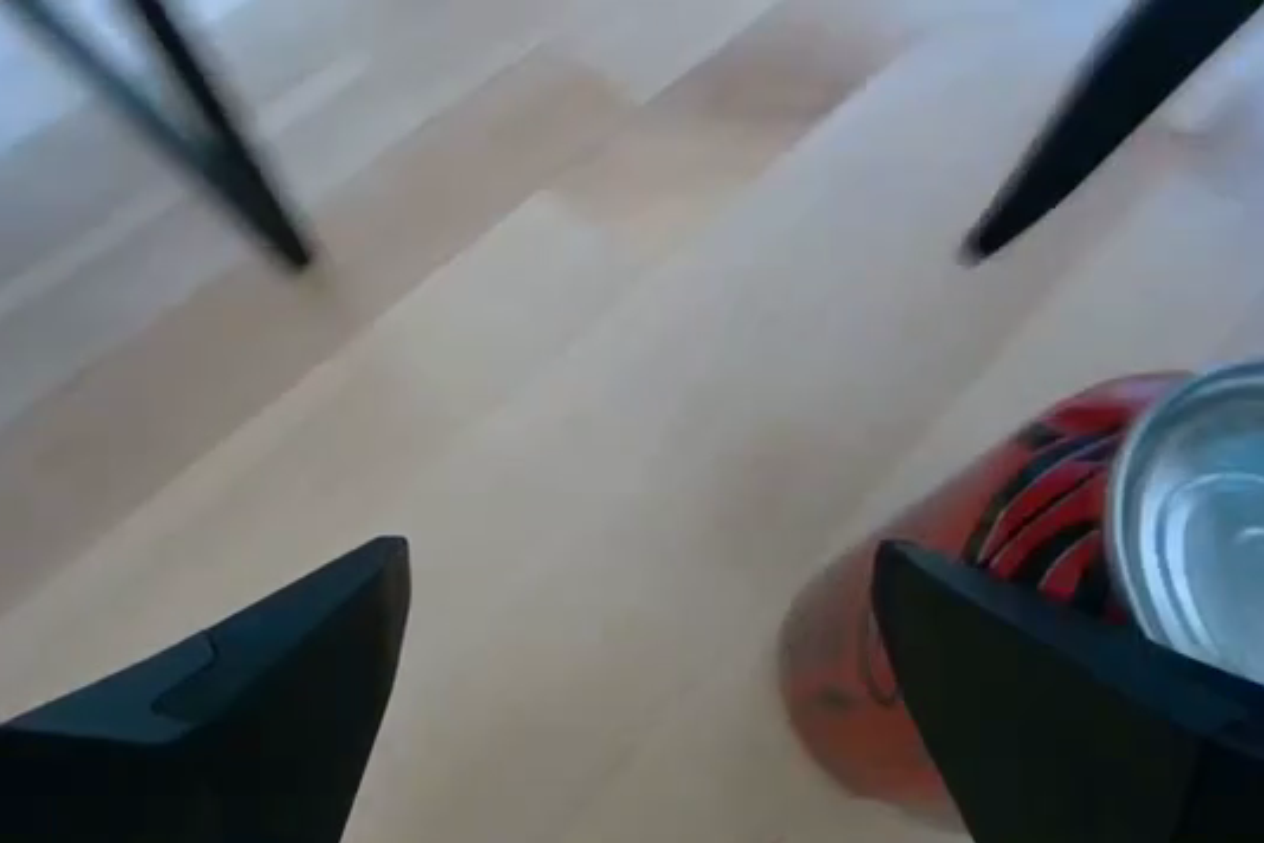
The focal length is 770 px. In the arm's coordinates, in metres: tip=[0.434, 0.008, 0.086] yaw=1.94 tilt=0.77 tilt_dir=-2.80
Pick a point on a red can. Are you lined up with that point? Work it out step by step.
Red can: pixel (843, 713)
Spot straight below the gripper: (602, 661)
Error right in the picture ≈ 0.060 m
Error up in the picture ≈ -0.013 m
Picture right, in the arm's axes = (cos(yaw), sin(yaw)) = (cos(1.94), sin(1.94)) = (-0.361, 0.933)
Picture up, in the arm's axes = (-sin(yaw), cos(yaw)) = (-0.933, -0.361)
Move = error right * picture right + error up * picture up = 0.060 * (-0.361, 0.933) + (-0.013) * (-0.933, -0.361) = (-0.010, 0.061) m
Goal = tip + move = (0.434, 0.008) + (-0.010, 0.061) = (0.424, 0.069) m
Length of the move = sqrt((-0.010)^2 + 0.061^2) = 0.062 m
Lined up (within 0.02 m)? 0.062 >= 0.02, so no
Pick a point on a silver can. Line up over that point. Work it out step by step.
Silver can: pixel (1239, 472)
Spot straight below the gripper: (602, 661)
Error right in the picture ≈ 0.080 m
Error up in the picture ≈ 0.010 m
Picture right, in the arm's axes = (cos(yaw), sin(yaw)) = (cos(1.94), sin(1.94)) = (-0.361, 0.933)
Picture up, in the arm's axes = (-sin(yaw), cos(yaw)) = (-0.933, -0.361)
Move = error right * picture right + error up * picture up = 0.080 * (-0.361, 0.933) + 0.010 * (-0.933, -0.361) = (-0.038, 0.071) m
Goal = tip + move = (0.434, 0.008) + (-0.038, 0.071) = (0.396, 0.079) m
Length of the move = sqrt((-0.038)^2 + 0.071^2) = 0.081 m
Lined up to begin with (within 0.02 m)? 0.081 >= 0.02, so no
